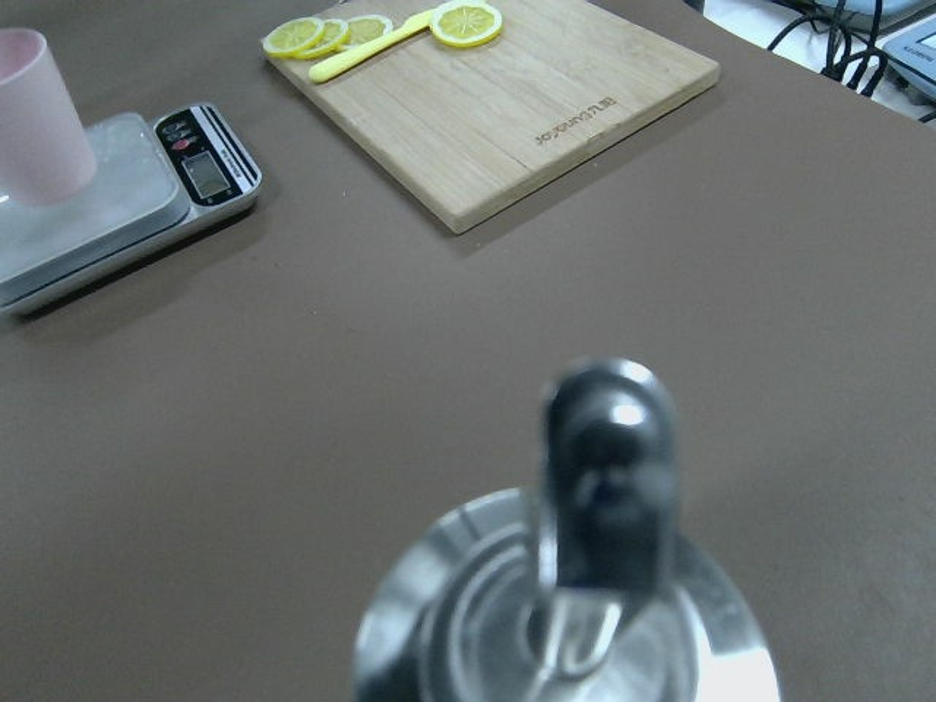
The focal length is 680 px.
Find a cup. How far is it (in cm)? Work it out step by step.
Location: (47, 157)
Endpoints: (48, 44), (48, 204)
Size in the image = 204 - 44 = 160 px
Actual size ~ 9.5 cm
Distance from the camera = focal length * actual size / size in the image = 680 * 9.5 / 160 = 40.4 cm
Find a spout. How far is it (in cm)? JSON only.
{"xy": [609, 486], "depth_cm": 18.2}
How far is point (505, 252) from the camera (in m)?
0.43
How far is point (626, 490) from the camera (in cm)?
18.3
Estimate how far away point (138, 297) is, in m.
0.45
